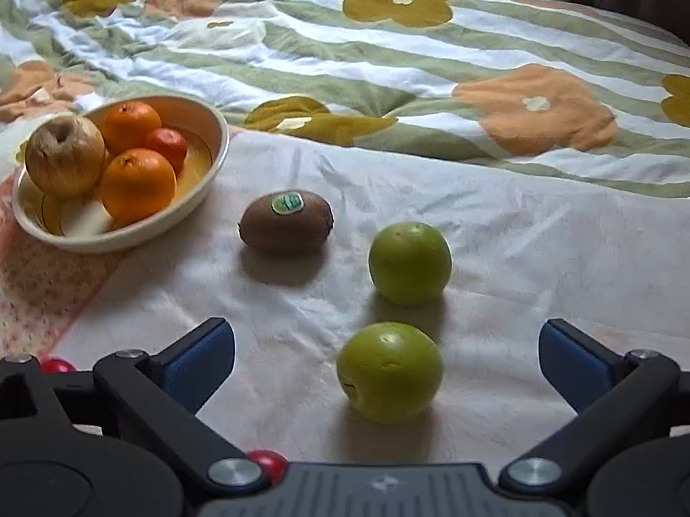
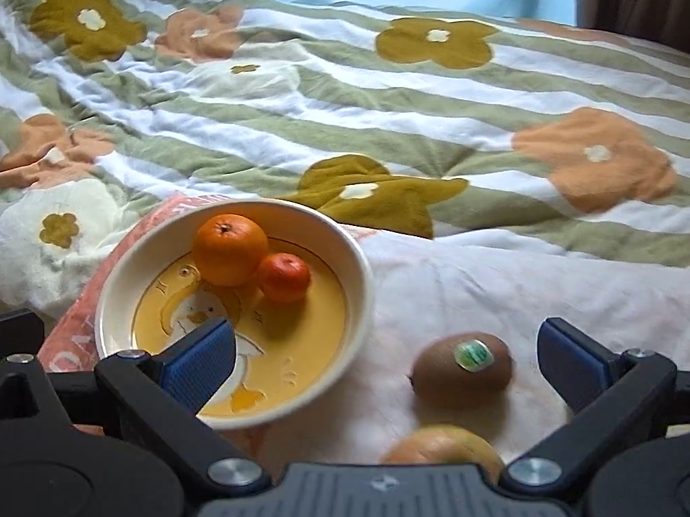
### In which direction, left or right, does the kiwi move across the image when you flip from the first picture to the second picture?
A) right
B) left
A)

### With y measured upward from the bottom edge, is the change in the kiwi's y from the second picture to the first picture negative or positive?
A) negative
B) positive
B)

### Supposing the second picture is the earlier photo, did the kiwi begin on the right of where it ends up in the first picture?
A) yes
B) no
A)

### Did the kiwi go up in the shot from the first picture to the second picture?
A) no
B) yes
A)

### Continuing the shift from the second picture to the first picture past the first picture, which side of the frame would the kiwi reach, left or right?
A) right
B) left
B)

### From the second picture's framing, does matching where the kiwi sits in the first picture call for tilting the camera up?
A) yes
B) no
B)

